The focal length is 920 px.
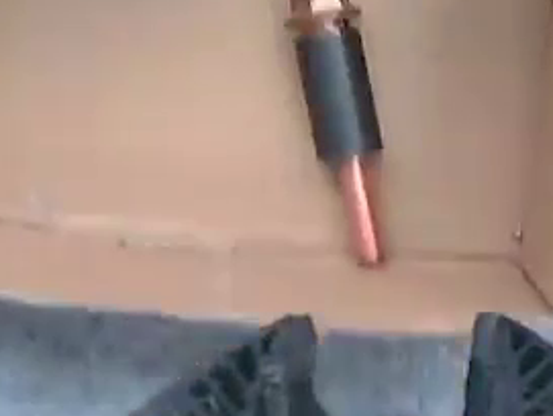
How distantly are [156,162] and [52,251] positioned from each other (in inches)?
1.45

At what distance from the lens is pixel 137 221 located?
27.1 cm

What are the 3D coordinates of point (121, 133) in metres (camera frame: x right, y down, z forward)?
(-0.043, -0.021, 0.271)

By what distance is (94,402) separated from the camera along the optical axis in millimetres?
282

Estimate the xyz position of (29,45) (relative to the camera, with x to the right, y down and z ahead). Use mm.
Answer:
(-68, -46, 275)

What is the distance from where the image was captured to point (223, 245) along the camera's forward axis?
0.265 metres

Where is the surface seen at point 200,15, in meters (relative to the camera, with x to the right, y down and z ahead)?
(-0.021, -0.054, 0.262)

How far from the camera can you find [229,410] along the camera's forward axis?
0.111 metres

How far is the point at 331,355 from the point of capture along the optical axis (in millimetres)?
261

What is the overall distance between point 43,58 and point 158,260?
0.230 ft

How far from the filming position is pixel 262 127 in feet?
0.853

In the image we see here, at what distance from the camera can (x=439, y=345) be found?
25.3 centimetres

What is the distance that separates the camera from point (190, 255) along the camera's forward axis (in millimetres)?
257

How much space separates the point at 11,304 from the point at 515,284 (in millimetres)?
149

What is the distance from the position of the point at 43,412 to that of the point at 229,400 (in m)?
0.186

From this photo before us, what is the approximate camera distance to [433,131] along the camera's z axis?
0.248m

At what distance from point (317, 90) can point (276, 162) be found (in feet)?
0.097

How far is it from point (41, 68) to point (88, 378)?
0.090 meters
